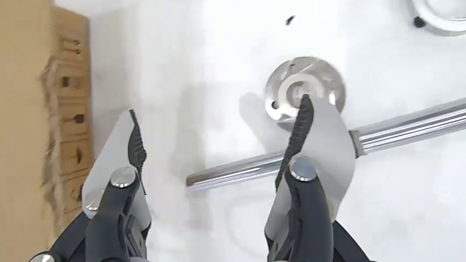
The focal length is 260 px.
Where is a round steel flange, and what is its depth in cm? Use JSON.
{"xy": [299, 76], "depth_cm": 19.9}
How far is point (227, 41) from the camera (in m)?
0.225
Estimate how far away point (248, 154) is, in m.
0.217
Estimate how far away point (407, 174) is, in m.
0.169
